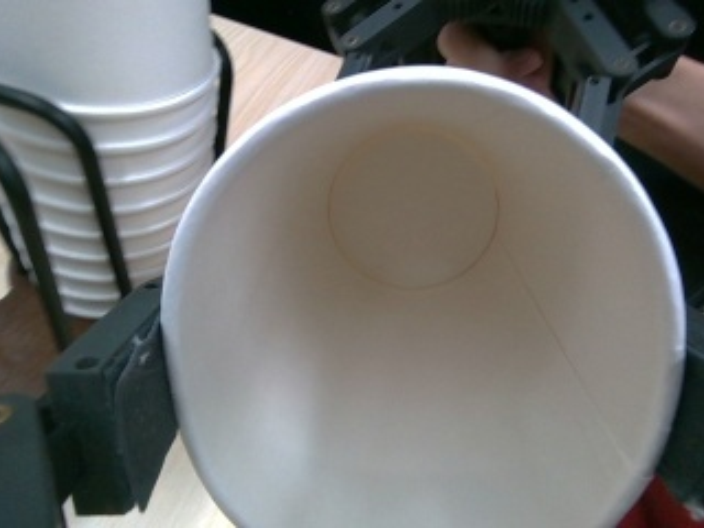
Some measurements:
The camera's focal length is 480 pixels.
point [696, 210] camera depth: 0.395m.
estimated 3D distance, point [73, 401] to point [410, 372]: 0.083m.
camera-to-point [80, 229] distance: 0.186m.
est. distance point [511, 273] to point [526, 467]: 0.053m.
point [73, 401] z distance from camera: 0.062m.
